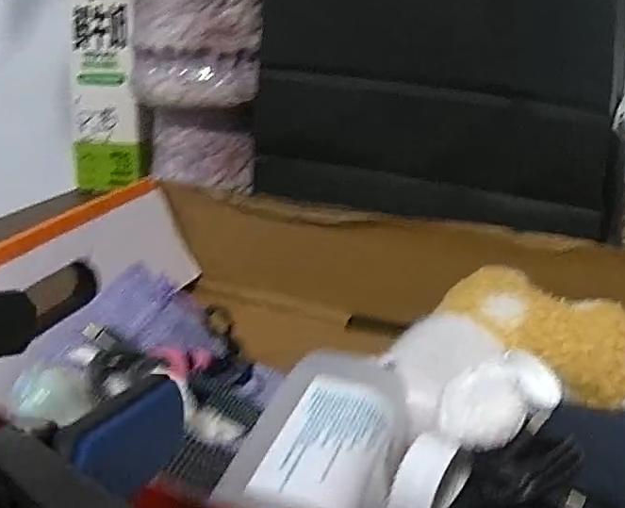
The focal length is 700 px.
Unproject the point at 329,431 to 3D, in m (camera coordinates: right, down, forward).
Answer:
(0.004, 0.053, 0.206)

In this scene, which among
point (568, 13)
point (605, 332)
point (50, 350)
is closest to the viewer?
point (605, 332)

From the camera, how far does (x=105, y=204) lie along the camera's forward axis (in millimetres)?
393

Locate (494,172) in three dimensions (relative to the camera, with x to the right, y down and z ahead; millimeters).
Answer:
(117, -53, 440)

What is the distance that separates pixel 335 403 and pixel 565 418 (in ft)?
0.356

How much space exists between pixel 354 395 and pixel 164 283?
155 millimetres

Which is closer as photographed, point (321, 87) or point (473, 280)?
point (473, 280)

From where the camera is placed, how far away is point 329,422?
209 mm

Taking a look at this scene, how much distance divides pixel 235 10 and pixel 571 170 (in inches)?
10.97

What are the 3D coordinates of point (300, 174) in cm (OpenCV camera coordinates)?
(-0.9, -5.7, 51.1)

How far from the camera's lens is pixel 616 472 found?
23.2cm

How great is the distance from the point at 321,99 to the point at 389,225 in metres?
0.149

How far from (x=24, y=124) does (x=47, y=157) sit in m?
0.060

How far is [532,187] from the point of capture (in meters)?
0.429

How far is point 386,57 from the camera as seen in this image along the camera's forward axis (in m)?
0.456

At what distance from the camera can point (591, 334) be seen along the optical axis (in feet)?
0.954

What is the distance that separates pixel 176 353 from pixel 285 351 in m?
0.084

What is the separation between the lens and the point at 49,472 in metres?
0.080

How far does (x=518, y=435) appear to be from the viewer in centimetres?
22.8

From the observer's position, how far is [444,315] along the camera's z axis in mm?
308

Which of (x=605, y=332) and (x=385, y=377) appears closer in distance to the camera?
(x=385, y=377)

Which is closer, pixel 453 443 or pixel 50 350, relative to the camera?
pixel 453 443

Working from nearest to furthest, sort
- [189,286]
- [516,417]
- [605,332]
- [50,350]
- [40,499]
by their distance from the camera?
1. [40,499]
2. [516,417]
3. [605,332]
4. [50,350]
5. [189,286]
